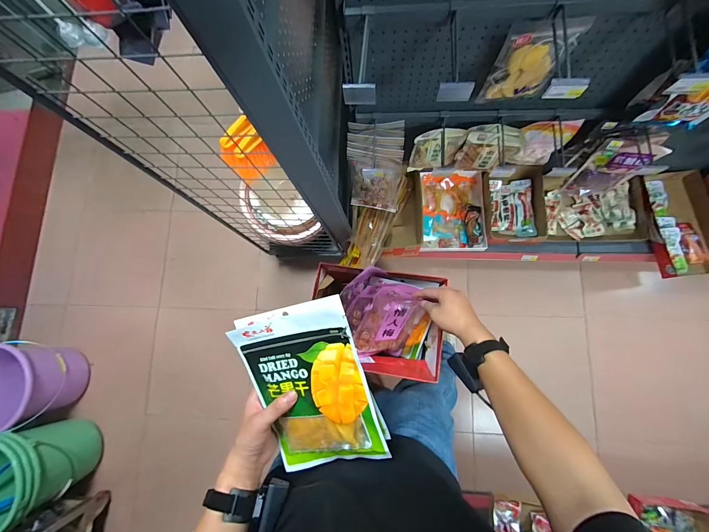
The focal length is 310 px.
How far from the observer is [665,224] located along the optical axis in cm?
119.6

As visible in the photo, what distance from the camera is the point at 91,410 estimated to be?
1439mm

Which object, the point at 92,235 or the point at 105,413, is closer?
the point at 105,413

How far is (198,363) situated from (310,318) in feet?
4.097

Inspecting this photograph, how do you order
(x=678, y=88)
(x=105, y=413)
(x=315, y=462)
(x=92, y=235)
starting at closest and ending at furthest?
1. (x=315, y=462)
2. (x=678, y=88)
3. (x=105, y=413)
4. (x=92, y=235)

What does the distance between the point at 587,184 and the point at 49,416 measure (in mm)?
2300

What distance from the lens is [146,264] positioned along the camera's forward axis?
1.596 m

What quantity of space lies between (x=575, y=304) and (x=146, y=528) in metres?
2.127

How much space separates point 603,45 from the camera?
2.293 ft

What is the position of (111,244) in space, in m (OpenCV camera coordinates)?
(-1.279, -0.112, 1.620)

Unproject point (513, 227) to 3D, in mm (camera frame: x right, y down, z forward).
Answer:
(656, -158, 1265)

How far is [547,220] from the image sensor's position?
1.228m

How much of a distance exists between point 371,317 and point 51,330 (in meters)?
1.781

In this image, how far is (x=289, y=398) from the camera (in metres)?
0.434

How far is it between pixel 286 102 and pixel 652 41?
2.671 ft

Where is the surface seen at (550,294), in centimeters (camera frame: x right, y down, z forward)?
(85.7, 12.4, 134.0)

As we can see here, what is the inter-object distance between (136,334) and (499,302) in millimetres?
1740

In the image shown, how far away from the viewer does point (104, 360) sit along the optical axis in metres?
1.479

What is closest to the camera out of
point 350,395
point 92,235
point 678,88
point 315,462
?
point 350,395

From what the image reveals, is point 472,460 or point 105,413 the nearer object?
point 472,460

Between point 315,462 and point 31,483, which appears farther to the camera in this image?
point 31,483

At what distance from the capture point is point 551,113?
88.9cm

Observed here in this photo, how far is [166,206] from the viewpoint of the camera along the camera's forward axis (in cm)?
159.3
